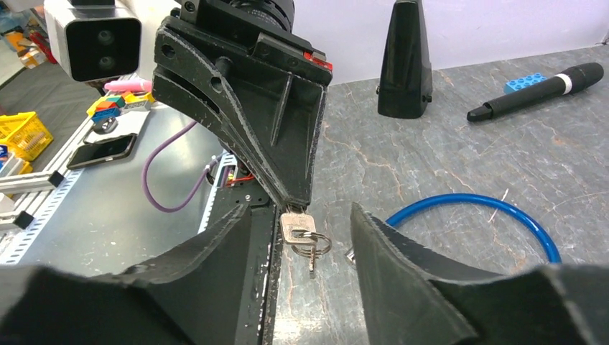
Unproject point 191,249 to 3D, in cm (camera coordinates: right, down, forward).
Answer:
(-3.2, 2.2, 8.9)

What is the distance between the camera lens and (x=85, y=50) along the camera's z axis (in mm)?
175

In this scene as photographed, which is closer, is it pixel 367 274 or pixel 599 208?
pixel 367 274

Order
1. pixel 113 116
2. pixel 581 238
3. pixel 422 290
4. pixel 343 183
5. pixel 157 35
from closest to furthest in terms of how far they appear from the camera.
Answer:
1. pixel 422 290
2. pixel 157 35
3. pixel 581 238
4. pixel 343 183
5. pixel 113 116

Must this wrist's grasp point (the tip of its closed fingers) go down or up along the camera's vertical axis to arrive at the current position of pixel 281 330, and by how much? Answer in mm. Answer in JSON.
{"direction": "down", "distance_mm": 177}

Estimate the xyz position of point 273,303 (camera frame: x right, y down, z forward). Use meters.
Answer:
(-0.038, 0.170, 0.406)

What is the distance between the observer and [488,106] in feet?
1.756

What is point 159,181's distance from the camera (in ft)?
2.012

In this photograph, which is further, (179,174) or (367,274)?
(179,174)

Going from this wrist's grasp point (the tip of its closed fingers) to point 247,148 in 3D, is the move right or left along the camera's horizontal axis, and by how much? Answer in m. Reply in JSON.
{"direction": "left", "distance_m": 0.029}

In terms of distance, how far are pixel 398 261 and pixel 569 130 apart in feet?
1.932

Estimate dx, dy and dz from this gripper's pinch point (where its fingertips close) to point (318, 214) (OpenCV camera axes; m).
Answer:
(0.025, 0.047, 0.338)

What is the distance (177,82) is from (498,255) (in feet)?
1.353

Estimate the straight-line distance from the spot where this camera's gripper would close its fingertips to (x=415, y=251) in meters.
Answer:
0.070

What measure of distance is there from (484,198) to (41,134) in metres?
3.259

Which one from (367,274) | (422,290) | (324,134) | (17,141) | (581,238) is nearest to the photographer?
(422,290)

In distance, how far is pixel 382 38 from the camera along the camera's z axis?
708 millimetres

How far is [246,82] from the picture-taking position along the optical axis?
190mm

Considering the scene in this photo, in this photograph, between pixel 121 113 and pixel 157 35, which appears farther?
pixel 121 113

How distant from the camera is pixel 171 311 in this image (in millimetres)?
61

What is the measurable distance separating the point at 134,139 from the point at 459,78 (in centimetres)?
72.9

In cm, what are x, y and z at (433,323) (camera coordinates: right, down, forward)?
(2.5, 2.8, 5.8)

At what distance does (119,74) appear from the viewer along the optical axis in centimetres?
20.0

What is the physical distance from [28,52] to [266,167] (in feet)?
16.393

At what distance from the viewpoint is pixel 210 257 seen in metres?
0.086

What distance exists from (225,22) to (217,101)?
49mm

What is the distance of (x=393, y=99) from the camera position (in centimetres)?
58.5
